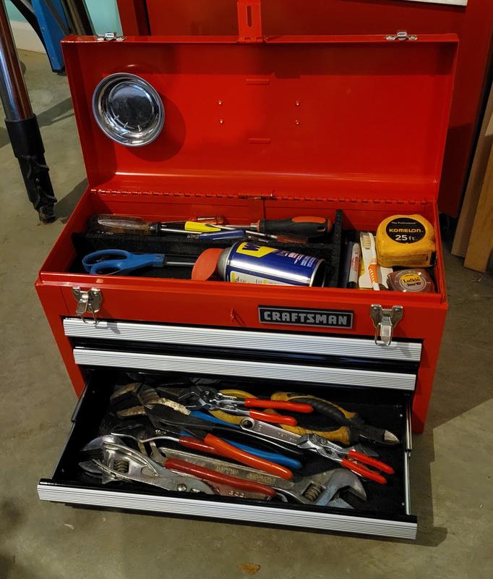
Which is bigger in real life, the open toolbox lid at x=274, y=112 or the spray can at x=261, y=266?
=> the open toolbox lid
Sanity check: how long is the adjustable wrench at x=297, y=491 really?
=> 0.271 m
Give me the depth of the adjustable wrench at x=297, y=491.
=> 1.123 m
